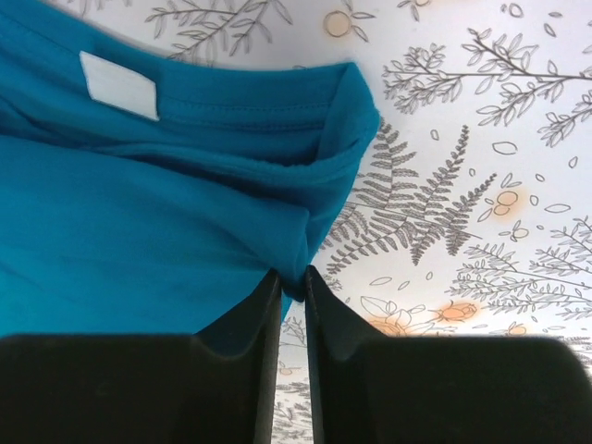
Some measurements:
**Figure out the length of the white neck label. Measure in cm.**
About 2.7 centimeters.

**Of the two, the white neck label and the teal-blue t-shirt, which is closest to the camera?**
The white neck label.

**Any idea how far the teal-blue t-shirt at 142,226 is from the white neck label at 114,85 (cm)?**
About 5.6 centimeters.

